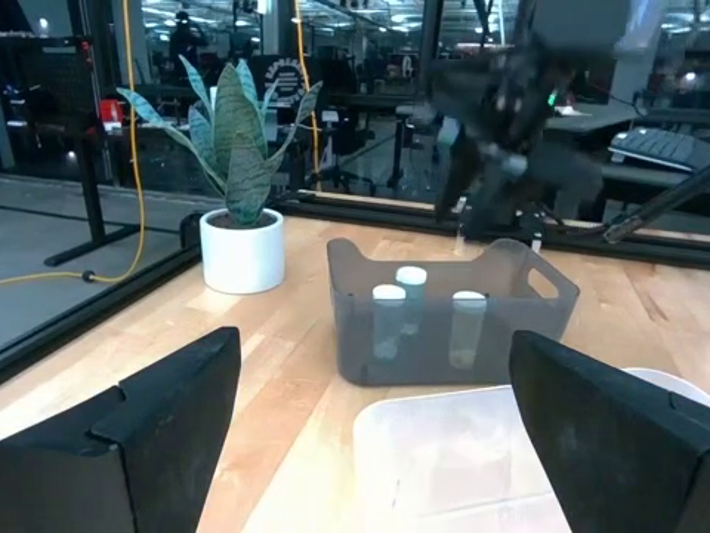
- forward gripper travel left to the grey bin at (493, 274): 374 mm.
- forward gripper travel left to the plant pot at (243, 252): 414 mm.
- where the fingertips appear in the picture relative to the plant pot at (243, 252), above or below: Below.
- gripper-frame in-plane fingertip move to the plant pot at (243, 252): Left: 113 mm, down: 108 mm.
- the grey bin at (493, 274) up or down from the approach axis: Down.
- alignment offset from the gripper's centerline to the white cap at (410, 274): Right: 59 mm, down: 99 mm.
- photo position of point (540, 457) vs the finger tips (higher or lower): Lower.
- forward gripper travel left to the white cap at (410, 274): 320 mm.
